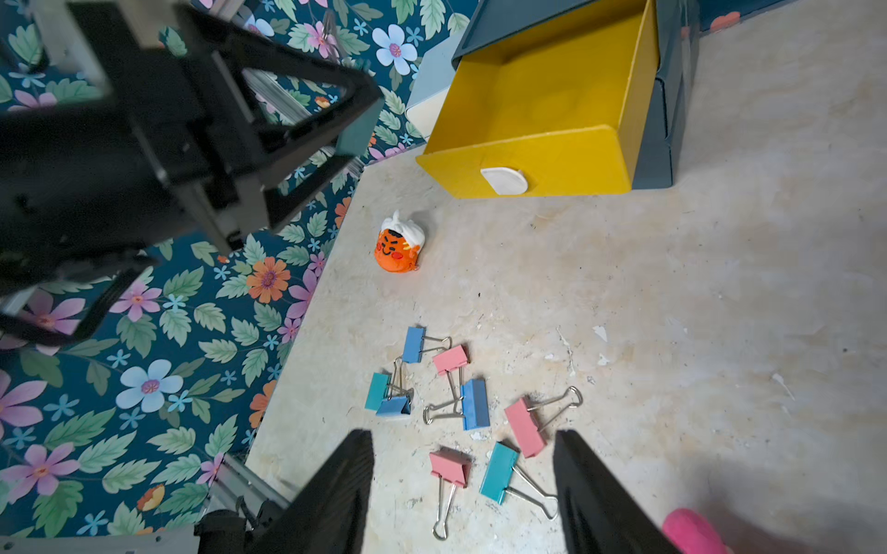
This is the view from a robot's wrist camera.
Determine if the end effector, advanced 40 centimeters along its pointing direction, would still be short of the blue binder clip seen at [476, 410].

no

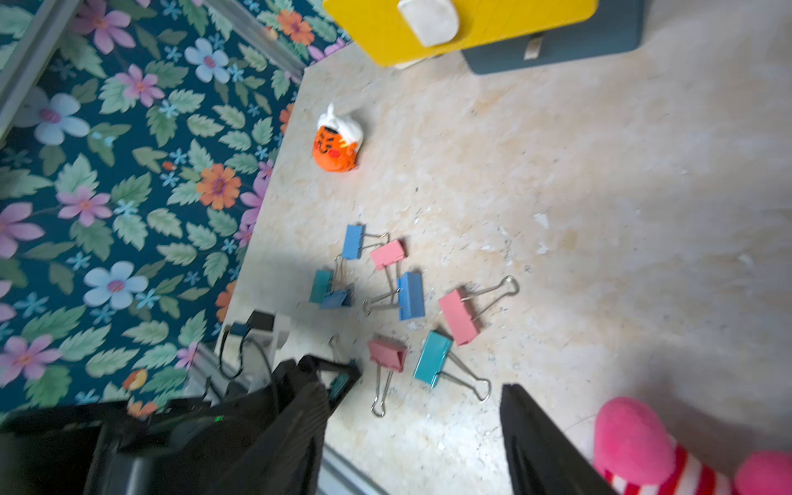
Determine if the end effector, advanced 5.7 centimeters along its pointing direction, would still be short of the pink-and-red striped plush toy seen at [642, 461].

no

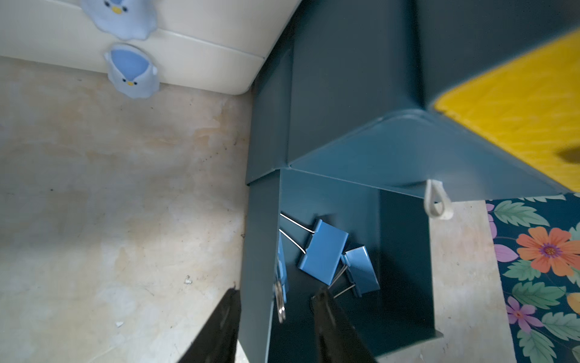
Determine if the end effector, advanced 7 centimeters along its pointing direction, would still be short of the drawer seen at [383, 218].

yes

